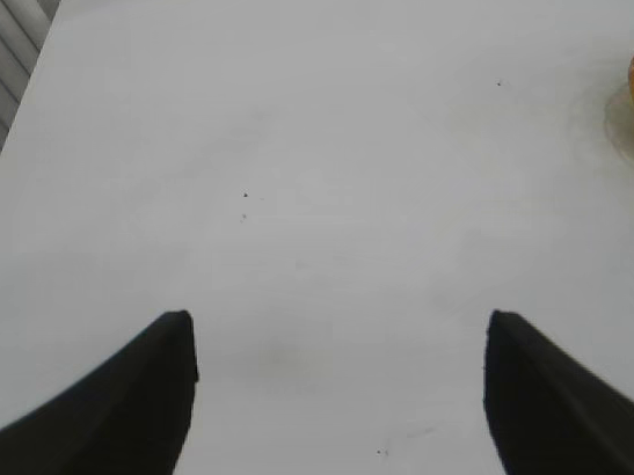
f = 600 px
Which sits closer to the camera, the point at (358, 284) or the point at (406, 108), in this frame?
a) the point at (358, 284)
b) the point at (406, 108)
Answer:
a
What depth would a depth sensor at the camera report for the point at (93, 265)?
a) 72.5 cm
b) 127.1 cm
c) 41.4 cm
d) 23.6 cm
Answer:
c
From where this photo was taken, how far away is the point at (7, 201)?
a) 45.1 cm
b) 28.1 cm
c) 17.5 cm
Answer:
a
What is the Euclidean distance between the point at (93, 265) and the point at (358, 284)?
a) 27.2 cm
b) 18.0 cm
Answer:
b
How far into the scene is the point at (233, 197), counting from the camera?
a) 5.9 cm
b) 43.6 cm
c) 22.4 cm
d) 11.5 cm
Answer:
b
